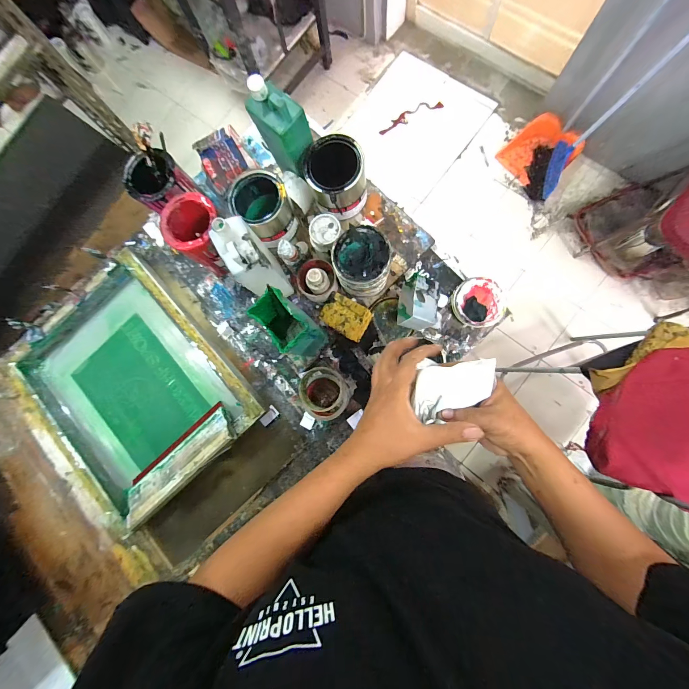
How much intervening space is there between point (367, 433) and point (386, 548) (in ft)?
1.278

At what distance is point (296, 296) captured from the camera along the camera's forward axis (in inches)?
26.04

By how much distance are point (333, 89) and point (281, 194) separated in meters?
1.608

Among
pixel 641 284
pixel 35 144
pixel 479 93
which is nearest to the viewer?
pixel 35 144

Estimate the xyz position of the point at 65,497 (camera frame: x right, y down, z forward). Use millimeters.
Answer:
(-656, 359, 693)

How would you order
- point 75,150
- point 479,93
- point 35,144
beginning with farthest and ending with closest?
1. point 479,93
2. point 75,150
3. point 35,144

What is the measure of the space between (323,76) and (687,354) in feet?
6.718

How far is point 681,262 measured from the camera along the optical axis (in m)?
1.220

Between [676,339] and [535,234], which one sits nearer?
[676,339]

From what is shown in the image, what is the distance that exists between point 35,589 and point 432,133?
2223 millimetres

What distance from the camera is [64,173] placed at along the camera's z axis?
3.571 feet

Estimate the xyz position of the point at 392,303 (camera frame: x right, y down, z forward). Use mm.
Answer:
(106, -90, 646)

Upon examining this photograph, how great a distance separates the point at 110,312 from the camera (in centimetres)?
71.5

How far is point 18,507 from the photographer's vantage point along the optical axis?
0.684m

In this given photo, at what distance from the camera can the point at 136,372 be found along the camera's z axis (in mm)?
665

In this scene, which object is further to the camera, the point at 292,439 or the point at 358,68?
the point at 358,68

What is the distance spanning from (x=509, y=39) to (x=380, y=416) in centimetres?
198.7

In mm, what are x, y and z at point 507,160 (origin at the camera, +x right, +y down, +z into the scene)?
(824, -930, 1490)

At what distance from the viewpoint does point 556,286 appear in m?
1.404

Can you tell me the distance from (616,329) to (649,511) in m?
0.698

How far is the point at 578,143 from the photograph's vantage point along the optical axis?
1.272 meters

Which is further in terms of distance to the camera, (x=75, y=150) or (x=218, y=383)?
(x=75, y=150)

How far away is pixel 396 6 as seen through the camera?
156.6 cm
